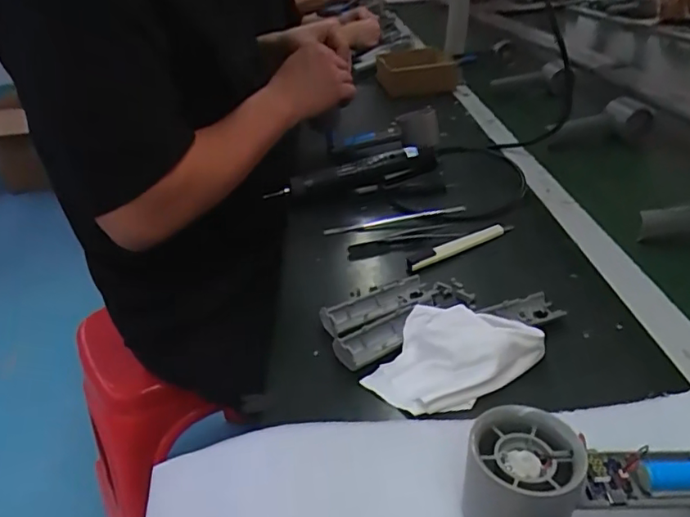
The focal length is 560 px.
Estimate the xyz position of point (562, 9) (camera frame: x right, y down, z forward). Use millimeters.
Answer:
(960, -1099, 2449)

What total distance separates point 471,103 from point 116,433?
0.869 m

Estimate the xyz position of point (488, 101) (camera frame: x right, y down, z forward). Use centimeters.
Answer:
(28.4, -31.2, 110.1)

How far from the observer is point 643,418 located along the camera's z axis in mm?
366

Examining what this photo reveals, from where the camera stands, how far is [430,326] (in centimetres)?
43.7

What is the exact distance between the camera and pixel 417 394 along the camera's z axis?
0.399 m

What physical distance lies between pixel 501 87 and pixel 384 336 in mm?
843

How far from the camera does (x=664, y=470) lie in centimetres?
29.3

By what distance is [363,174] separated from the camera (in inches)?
28.72

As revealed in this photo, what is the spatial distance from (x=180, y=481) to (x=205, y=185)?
1.213ft

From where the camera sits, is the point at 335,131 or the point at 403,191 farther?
the point at 335,131

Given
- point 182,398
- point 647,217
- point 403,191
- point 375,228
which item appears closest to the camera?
point 647,217

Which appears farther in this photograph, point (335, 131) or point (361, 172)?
point (335, 131)

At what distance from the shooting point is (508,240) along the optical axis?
0.599 m

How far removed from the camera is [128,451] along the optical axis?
85.2cm

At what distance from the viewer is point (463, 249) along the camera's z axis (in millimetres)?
584

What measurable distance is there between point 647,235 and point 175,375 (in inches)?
26.93

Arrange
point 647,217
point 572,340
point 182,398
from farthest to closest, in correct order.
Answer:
point 182,398, point 647,217, point 572,340

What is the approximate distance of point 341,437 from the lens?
1.201 ft

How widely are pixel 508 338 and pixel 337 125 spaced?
0.559 m

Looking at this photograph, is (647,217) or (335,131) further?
(335,131)

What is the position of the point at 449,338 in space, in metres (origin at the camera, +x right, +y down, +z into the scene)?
(0.080, 0.061, 0.425)

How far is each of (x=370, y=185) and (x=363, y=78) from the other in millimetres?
622
